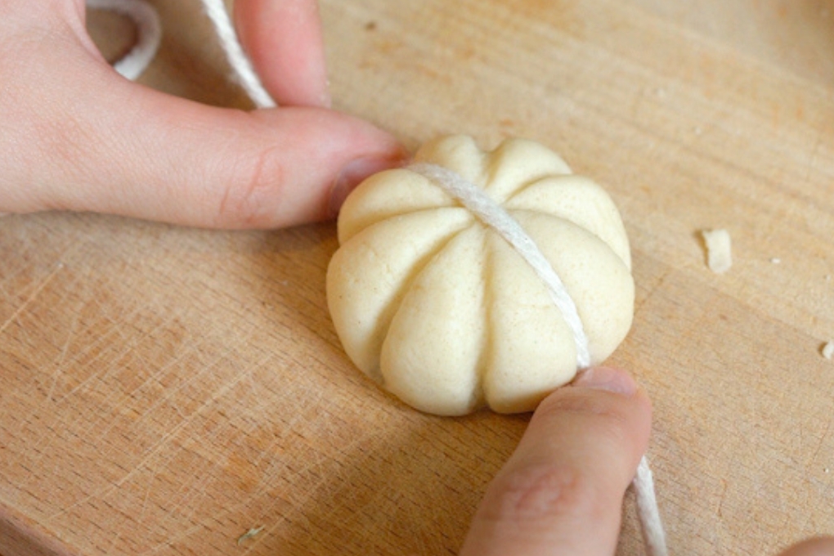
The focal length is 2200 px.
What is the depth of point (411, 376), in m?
0.317
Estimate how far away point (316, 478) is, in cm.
31.7
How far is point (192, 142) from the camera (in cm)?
32.6
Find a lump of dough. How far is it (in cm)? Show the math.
Pixel: (475, 279)
Endpoints: (330, 307), (629, 249)
Size in pixels = sqrt((629 - 330)^2 + (307 - 249)^2) = 305 px
Real size ≈ 4.4 cm
Depth = focal length * real size / size in pixels = 2200 * 4.4 / 305 = 31.7 cm
